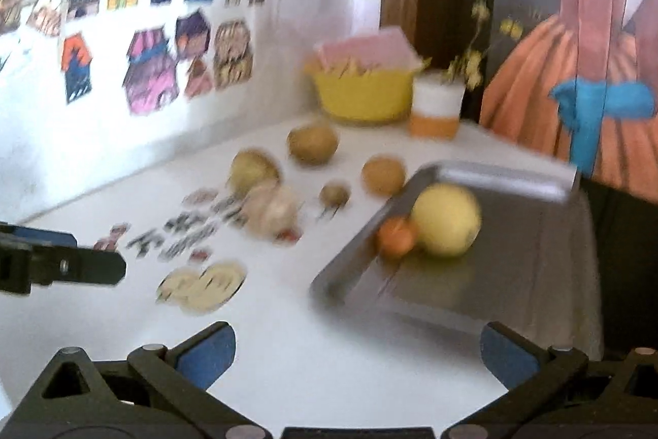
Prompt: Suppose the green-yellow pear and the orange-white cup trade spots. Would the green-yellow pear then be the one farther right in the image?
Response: Yes

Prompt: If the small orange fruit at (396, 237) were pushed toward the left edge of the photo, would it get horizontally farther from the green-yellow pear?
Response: No

